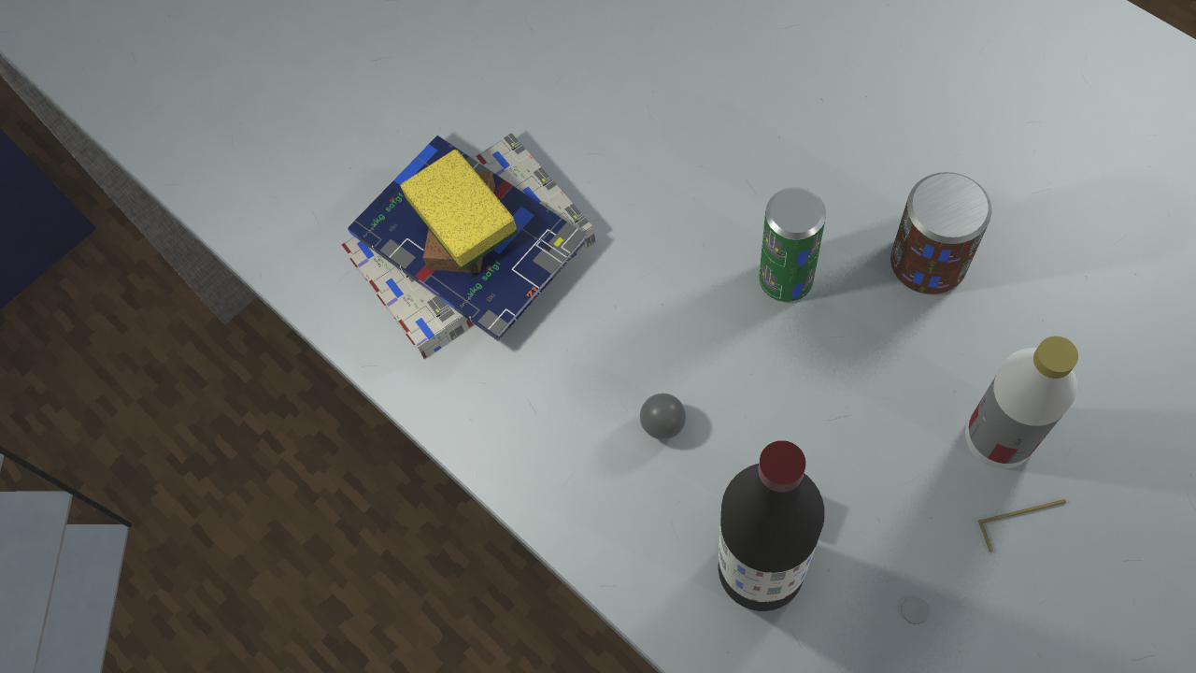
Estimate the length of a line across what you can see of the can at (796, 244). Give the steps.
True size ≈ 5.0 cm
Edge pixels: (763, 241), (819, 247)
Size in pixels = √((819 − 763)² + (247 − 241)²) = 56 px
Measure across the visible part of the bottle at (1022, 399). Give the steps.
True size ≈ 5.9 cm
Edge pixels: (995, 378), (1055, 424)
Size in pixels = √((1055 − 995)² + (424 − 378)²) = 76 px
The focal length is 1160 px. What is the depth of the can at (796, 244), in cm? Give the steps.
Depth = focal length × true size / size in pixels = 1160 × 5.0 / 56 = 103.6 cm
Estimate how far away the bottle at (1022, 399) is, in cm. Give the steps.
Depth = focal length × true size / size in pixels = 1160 × 5.9 / 76 = 90.1 cm
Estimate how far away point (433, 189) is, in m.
1.099
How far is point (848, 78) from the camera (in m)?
1.231
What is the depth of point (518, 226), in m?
1.139
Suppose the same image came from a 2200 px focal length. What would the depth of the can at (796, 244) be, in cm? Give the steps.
Depth = focal length × true size / size in pixels = 2200 × 5.0 / 56 = 196.4 cm
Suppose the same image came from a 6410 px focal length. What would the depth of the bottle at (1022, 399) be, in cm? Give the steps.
Depth = focal length × true size / size in pixels = 6410 × 5.9 / 76 = 497.6 cm
